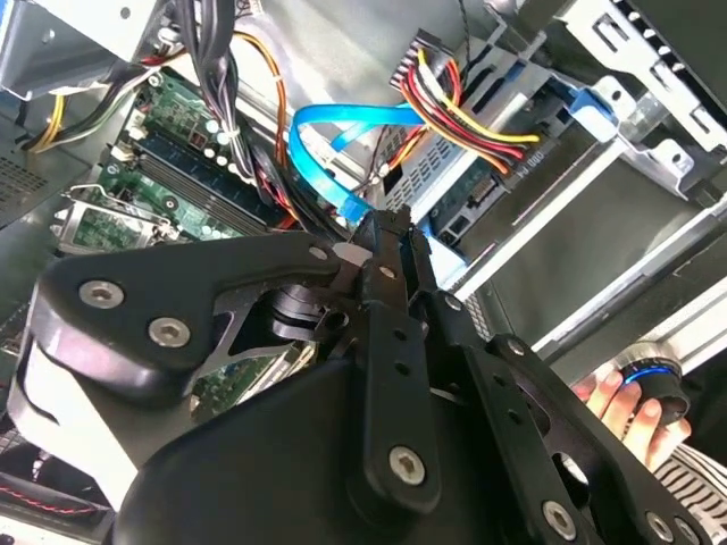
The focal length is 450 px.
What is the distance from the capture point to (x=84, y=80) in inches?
7.55

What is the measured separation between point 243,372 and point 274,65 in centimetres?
23.4

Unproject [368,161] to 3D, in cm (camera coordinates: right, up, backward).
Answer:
(0.5, 7.8, -32.4)

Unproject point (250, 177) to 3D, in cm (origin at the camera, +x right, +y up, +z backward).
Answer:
(-6.6, 5.5, -26.8)

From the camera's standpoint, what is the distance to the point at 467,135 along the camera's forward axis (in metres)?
0.165

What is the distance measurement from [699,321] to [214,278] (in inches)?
18.55

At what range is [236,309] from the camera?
0.093 metres

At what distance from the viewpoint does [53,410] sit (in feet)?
0.227

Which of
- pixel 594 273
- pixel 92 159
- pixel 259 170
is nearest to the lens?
pixel 594 273

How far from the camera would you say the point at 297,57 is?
290 mm

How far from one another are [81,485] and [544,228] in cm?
34.2

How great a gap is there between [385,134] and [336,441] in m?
0.245

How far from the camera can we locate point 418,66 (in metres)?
0.167

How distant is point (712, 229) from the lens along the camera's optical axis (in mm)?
167

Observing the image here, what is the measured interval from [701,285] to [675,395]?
27.9cm

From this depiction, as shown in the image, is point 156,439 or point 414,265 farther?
point 414,265

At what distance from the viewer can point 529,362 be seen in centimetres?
11.4

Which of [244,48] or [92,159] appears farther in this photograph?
[92,159]

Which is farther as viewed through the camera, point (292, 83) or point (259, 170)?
point (292, 83)

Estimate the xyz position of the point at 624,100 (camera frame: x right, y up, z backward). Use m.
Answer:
(0.090, 0.058, -0.152)

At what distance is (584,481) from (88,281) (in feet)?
0.343

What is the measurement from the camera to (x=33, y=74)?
6.44 inches

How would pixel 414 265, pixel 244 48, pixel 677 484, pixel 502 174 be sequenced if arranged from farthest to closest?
pixel 677 484, pixel 244 48, pixel 502 174, pixel 414 265
